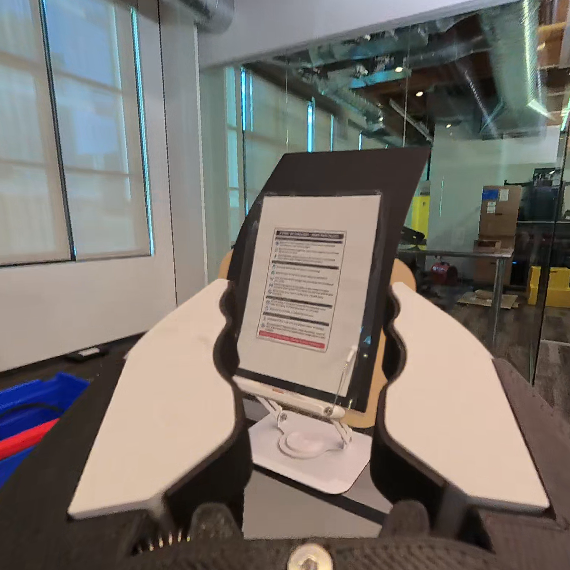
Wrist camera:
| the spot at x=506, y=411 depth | 7.3 cm |
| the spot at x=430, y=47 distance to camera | 389.4 cm |
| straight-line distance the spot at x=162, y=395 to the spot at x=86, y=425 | 1.5 cm |
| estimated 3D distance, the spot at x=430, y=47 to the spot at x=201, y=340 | 474.0 cm |
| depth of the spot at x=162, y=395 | 8.3 cm |
